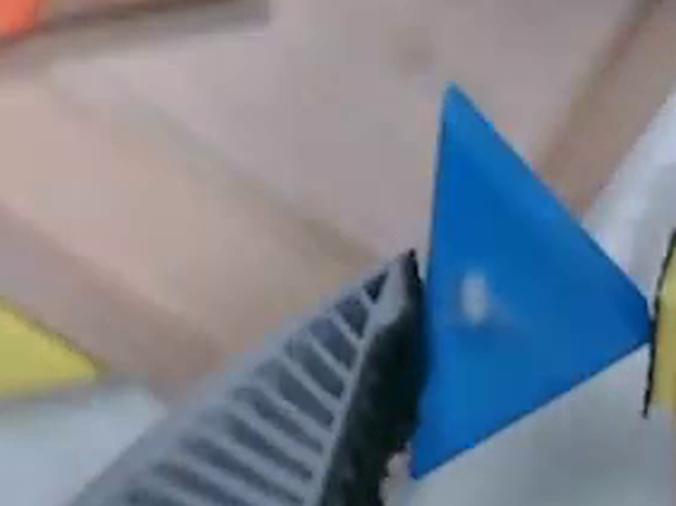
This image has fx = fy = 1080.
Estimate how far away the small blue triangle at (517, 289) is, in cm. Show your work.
True span ~ 2.6 cm
Endpoints: (424, 281), (646, 300)
Span in the image = sqrt((646 - 424)**2 + (300 - 281)**2) = 223 px
Distance from the camera = focal length * true span / span in the image = 1080 * 2.6 / 223 = 12.6 cm
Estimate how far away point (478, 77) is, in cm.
17.1
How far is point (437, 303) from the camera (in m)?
0.116
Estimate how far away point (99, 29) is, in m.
0.173
